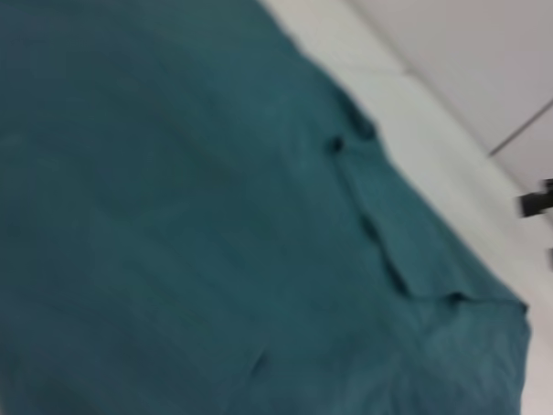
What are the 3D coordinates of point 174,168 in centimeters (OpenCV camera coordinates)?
(-6.9, -2.6, 37.5)

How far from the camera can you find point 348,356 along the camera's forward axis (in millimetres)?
355

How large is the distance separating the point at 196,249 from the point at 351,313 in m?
0.12

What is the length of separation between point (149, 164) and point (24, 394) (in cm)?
17.5

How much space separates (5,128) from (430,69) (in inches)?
27.86

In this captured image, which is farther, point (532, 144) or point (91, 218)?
point (532, 144)

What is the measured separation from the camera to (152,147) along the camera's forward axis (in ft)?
1.24

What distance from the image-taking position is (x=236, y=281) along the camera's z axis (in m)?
0.34

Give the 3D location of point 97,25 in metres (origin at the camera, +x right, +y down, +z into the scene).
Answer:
(-0.141, -0.143, 0.441)

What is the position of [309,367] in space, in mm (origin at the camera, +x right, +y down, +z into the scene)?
(19, 94, 327)

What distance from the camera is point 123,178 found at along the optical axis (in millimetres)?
338

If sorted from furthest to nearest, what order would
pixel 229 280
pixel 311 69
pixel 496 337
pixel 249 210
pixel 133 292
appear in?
1. pixel 311 69
2. pixel 496 337
3. pixel 249 210
4. pixel 229 280
5. pixel 133 292

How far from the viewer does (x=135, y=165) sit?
1.159 ft

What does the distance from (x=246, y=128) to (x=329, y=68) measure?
10.33 inches

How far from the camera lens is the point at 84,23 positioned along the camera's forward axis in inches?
16.96

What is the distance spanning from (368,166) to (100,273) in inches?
13.48

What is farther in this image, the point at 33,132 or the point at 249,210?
the point at 249,210

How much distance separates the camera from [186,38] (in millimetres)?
514

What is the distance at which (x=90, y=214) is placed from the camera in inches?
11.93

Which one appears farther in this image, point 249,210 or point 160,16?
point 160,16

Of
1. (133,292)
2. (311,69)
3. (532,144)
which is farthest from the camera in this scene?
(532,144)

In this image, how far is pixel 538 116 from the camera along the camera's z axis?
787mm

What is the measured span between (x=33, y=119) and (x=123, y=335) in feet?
0.48
